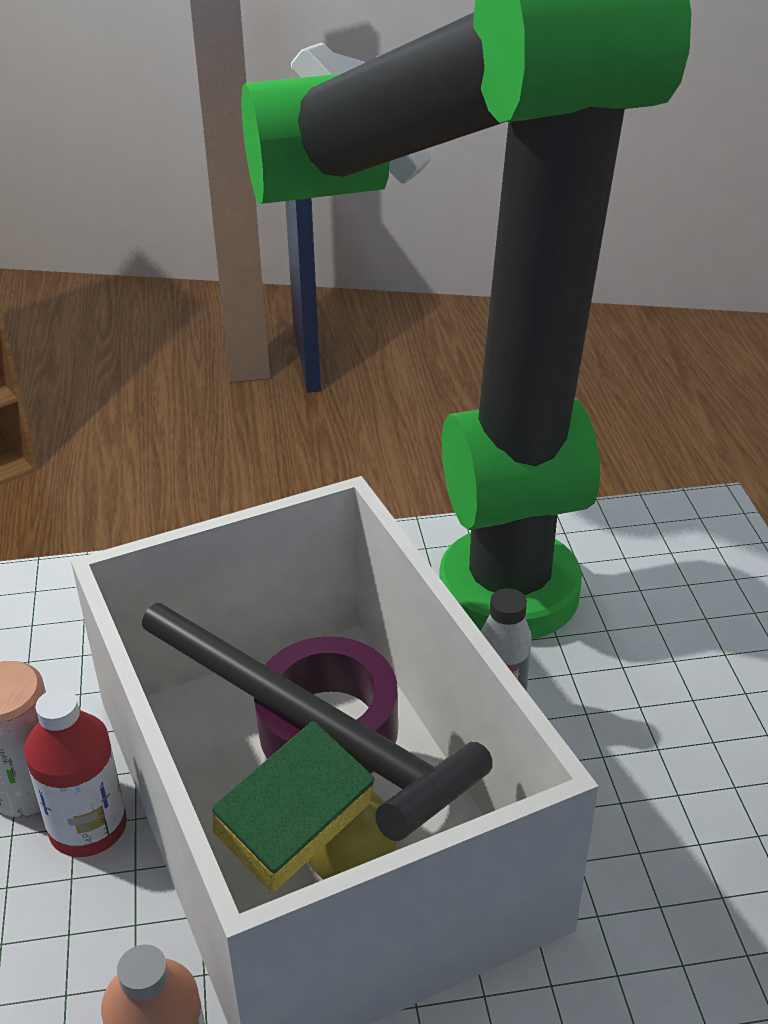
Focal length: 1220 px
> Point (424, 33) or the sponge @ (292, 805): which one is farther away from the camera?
Point (424, 33).
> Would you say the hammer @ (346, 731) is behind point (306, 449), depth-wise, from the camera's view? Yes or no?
No.
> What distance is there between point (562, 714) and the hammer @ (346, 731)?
275 mm.
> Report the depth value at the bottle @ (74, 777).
910 mm.
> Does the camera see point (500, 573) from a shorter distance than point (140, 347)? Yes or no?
Yes.
